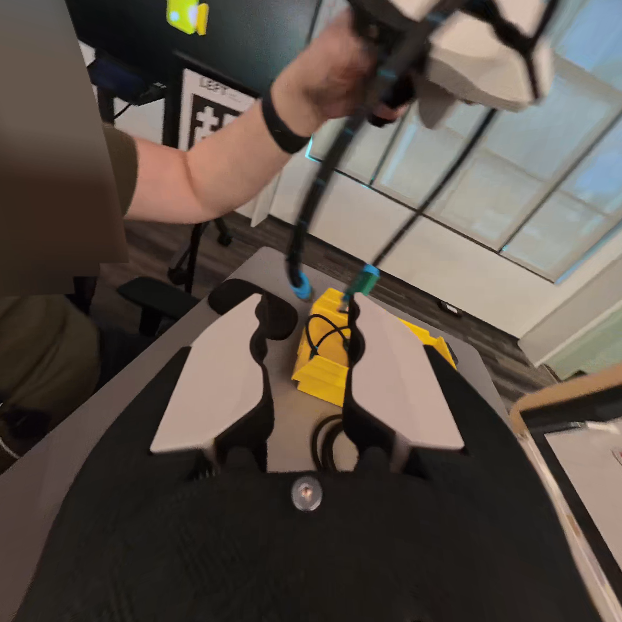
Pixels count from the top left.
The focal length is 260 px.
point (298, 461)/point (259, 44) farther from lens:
point (259, 44)
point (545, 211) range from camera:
2.520 m
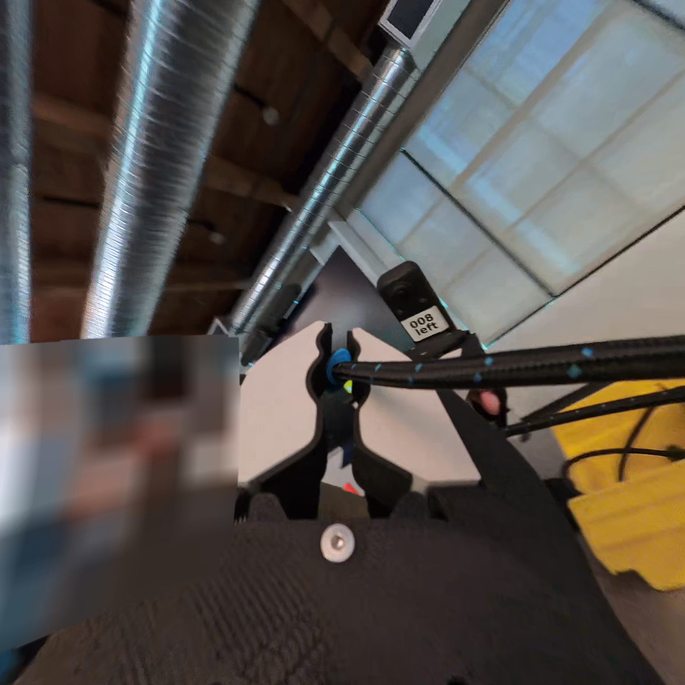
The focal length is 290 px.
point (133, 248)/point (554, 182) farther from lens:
point (554, 182)
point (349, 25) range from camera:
2.302 m
